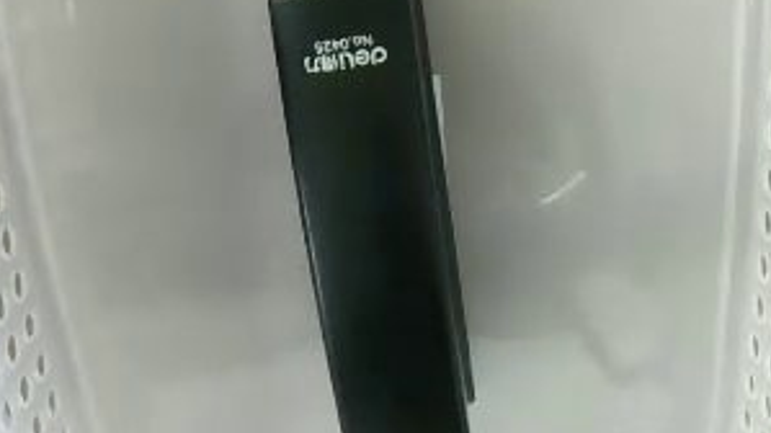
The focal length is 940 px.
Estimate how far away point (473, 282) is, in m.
0.243
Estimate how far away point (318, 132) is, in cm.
18.0
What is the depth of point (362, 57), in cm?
17.7
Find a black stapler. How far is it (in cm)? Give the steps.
Position in the image: (370, 222)
Edge pixels: (305, 241), (450, 219)
Apparent size = √((450 - 305)² + (241 - 219)²) = 147 px
True size ≈ 2.9 cm
Distance = focal length × true size / apparent size = 940 × 2.9 / 147 = 18.5 cm
